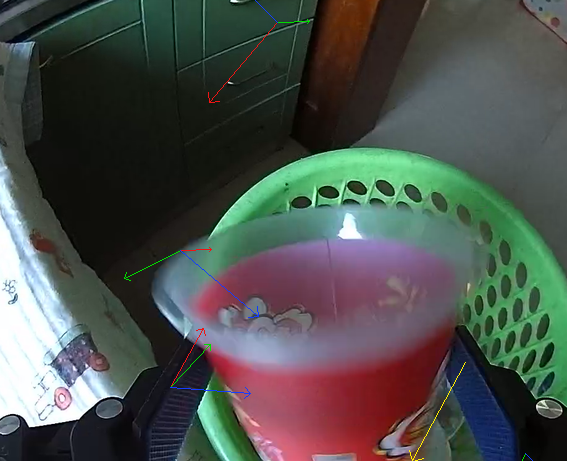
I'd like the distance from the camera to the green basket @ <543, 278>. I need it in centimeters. about 24.2 centimetres
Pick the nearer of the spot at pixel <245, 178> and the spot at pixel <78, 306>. the spot at pixel <78, 306>
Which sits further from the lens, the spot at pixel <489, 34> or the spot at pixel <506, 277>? the spot at pixel <489, 34>
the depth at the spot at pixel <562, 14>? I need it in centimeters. about 227.6 centimetres
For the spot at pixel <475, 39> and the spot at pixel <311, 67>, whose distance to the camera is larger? the spot at pixel <475, 39>
